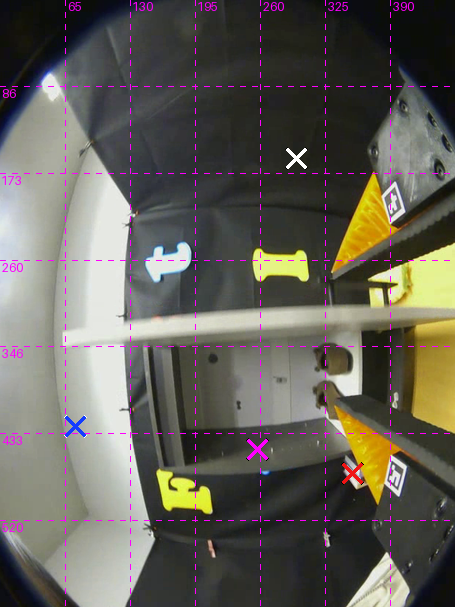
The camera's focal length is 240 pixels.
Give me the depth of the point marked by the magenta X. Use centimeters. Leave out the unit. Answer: 58.9
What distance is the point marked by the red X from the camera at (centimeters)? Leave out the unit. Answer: 55.4
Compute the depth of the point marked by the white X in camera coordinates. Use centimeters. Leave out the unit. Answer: 84.2
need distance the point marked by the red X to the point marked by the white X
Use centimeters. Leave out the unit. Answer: 121.5
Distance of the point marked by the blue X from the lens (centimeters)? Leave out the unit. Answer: 100.9
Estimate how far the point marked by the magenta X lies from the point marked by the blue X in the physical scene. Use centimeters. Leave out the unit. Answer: 124.6
